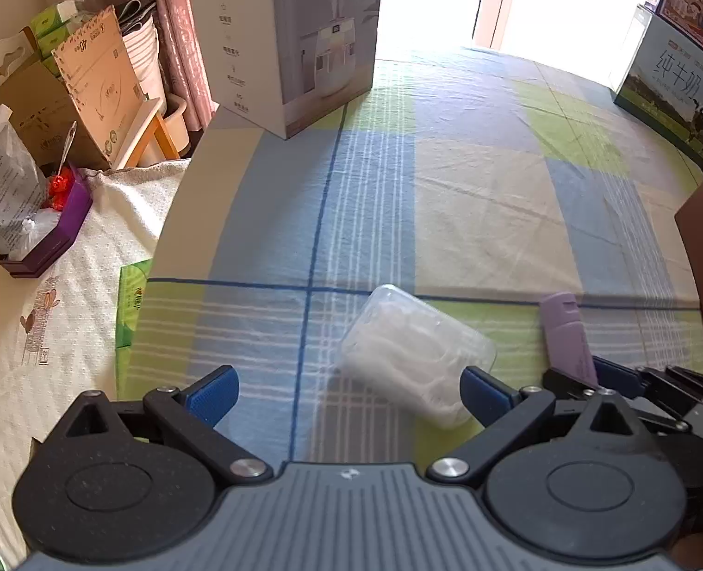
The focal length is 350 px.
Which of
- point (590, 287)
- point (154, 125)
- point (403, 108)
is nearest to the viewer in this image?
point (590, 287)

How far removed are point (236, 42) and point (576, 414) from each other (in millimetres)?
336

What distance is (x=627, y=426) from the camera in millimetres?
62

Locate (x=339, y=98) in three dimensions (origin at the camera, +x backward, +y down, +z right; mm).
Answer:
(-320, -194, -13)

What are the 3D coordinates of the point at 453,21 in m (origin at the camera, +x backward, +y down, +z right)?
(-1.190, -1.207, 0.468)

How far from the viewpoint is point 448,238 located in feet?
0.854

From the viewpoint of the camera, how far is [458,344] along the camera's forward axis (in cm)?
19.6

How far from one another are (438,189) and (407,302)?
127 mm

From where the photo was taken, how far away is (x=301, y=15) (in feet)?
0.678

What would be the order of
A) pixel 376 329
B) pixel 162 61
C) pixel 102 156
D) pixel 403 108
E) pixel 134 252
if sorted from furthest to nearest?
1. pixel 162 61
2. pixel 102 156
3. pixel 134 252
4. pixel 403 108
5. pixel 376 329

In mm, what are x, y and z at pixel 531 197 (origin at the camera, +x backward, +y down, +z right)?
(-285, -83, 169)

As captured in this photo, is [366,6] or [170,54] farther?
[170,54]

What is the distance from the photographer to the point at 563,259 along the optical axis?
25.5 centimetres

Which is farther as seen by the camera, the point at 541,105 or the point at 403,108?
the point at 541,105

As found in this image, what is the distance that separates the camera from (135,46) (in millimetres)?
789

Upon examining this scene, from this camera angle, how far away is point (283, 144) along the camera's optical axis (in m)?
0.304

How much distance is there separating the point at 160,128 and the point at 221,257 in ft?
3.629

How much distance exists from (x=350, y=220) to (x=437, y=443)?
17.2 cm

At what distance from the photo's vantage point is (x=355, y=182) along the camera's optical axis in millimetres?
284

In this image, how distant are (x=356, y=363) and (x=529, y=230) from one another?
19.1 centimetres

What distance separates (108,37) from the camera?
2.043 feet

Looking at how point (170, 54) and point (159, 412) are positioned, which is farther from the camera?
point (170, 54)

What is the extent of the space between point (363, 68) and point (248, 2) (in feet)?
0.509
